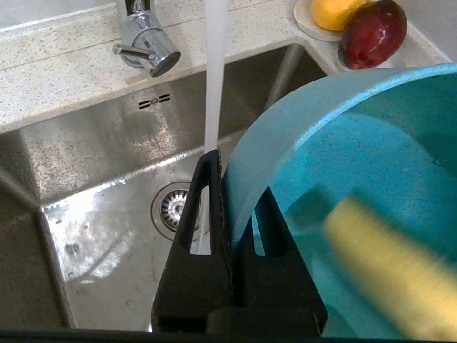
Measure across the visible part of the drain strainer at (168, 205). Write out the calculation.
Real span ≈ 9.7 cm
Endpoints: (160, 232), (175, 182)
Span in pixels = √((175 - 160)² + (232 - 182)²) = 52 px
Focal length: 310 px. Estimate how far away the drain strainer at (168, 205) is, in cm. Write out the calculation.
Depth = focal length · real span / span in pixels = 310 · 9.7 / 52 = 57.8 cm
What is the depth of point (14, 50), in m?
0.446
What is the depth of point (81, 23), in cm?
47.7
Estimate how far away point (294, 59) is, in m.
0.502
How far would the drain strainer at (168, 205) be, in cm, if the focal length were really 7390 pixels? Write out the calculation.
Depth = focal length · real span / span in pixels = 7390 · 9.7 / 52 = 1378.5 cm
